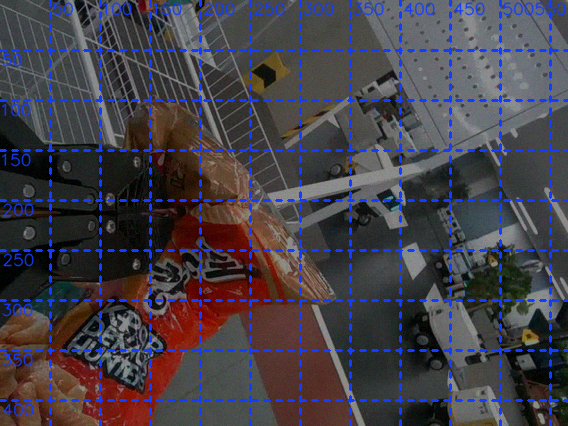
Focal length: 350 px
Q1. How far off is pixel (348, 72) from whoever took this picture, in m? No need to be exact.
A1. 2.1

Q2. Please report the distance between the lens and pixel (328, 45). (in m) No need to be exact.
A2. 1.8

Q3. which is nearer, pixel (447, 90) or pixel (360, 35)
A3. pixel (447, 90)

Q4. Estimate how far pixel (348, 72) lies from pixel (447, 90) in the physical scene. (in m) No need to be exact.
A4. 1.7

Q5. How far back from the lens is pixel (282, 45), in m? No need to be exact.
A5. 1.8

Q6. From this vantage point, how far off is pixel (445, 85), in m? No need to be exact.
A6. 0.5

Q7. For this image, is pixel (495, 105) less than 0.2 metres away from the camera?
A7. No

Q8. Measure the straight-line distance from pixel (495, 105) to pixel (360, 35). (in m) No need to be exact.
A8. 1.5

